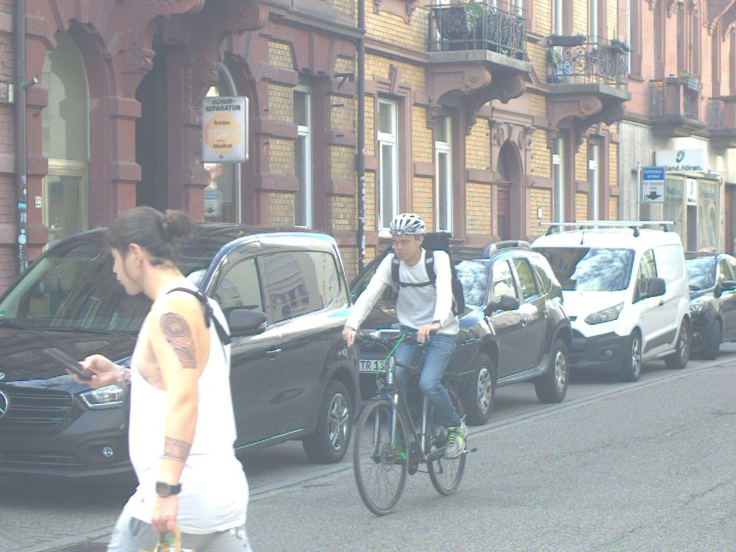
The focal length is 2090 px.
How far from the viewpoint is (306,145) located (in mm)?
27202

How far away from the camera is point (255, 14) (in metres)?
24.1

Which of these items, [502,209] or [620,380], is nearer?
[620,380]

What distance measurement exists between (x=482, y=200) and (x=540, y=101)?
349 centimetres

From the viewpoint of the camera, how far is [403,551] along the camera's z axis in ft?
37.1

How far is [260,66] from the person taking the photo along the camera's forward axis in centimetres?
2572

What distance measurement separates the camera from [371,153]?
96.6 feet

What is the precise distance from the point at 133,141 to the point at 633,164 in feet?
70.8

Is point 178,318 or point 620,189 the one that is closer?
point 178,318

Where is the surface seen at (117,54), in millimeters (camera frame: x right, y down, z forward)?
(-2683, -2354, 22384)

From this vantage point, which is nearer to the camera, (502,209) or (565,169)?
(502,209)

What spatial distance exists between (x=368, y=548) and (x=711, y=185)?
127 feet

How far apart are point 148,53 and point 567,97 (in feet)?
54.9

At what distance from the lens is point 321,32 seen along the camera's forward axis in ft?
90.6

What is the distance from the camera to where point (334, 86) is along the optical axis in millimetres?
28653

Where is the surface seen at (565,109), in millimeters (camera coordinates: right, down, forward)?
(3586, -3022, 38255)

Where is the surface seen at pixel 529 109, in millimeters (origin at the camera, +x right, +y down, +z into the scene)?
(2775, -2839, 36101)

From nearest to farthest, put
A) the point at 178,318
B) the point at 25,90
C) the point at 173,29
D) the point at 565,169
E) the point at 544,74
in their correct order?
the point at 178,318, the point at 25,90, the point at 173,29, the point at 544,74, the point at 565,169

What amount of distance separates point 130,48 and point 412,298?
981 cm

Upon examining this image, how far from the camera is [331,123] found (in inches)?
1130

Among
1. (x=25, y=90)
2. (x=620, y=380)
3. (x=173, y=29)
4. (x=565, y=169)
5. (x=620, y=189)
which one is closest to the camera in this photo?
(x=25, y=90)

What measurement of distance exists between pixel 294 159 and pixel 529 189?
35.2 feet

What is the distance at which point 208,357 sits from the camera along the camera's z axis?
579cm
